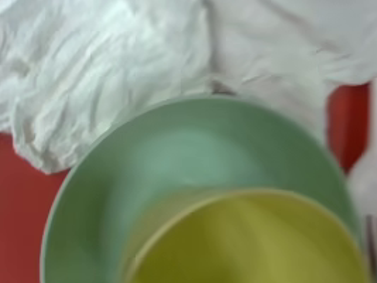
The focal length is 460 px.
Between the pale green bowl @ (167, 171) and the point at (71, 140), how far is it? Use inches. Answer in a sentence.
The straight-line distance between the point at (71, 140) and the pale green bowl @ (167, 171) is 1.8 in.
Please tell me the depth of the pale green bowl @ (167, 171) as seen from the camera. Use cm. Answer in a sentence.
The pale green bowl @ (167, 171) is at a depth of 20.4 cm.
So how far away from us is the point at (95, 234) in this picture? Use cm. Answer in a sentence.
The point at (95, 234) has a depth from the camera of 19.1 cm.
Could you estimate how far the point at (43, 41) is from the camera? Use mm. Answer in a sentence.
Looking through the camera, the point at (43, 41) is about 177 mm away.
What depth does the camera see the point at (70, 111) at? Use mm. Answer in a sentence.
The point at (70, 111) is at a depth of 182 mm.
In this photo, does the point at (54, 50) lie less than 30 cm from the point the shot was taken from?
Yes
